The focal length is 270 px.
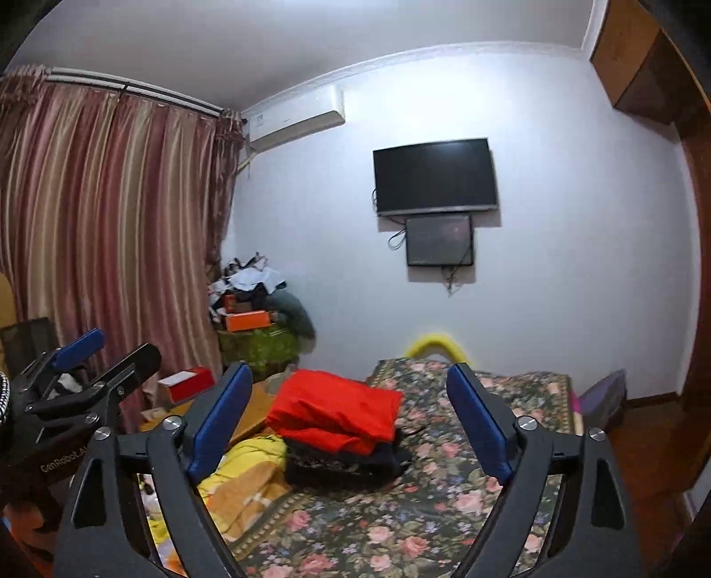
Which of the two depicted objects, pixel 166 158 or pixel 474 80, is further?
pixel 166 158

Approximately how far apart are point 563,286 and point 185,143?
273.2 cm

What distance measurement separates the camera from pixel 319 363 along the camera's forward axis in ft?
6.576

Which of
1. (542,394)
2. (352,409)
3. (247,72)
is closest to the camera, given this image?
(352,409)

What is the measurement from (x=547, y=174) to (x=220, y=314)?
2.250 meters

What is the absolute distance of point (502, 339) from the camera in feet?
4.660

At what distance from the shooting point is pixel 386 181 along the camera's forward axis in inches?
60.65

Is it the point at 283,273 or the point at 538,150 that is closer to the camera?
the point at 538,150

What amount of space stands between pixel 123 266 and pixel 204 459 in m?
1.794

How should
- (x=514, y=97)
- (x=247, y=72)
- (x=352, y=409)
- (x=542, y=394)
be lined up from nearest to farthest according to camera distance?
(x=352, y=409)
(x=542, y=394)
(x=514, y=97)
(x=247, y=72)

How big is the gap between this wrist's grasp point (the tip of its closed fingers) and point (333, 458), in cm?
48.9

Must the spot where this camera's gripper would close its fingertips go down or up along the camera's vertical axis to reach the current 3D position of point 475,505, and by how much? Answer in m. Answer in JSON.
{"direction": "down", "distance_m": 0.350}

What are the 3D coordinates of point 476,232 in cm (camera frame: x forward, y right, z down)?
(141.7, 73.7, -35.2)

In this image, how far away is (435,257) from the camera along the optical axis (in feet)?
4.825

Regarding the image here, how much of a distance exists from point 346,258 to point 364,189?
1.538ft

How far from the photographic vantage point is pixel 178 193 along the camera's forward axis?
5.237 ft

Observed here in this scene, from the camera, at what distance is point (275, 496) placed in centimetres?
48.7

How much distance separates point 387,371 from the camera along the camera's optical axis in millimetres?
916

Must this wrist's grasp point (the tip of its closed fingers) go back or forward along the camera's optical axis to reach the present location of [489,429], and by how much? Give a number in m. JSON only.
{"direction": "back", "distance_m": 0.038}

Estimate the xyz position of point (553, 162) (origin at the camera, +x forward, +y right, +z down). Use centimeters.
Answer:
(112.6, 120.5, -77.1)

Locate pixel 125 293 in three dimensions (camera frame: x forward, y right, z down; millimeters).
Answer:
(1284, -1356, -5)

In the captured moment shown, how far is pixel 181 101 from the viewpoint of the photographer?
4.846ft

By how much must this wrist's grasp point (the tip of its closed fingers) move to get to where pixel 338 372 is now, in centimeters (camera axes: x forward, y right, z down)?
(181.6, -6.0, 52.9)

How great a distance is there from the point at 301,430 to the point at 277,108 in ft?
7.089

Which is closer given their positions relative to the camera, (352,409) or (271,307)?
(352,409)

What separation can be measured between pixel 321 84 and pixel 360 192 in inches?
39.79

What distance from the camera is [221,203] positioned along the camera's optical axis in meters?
1.990
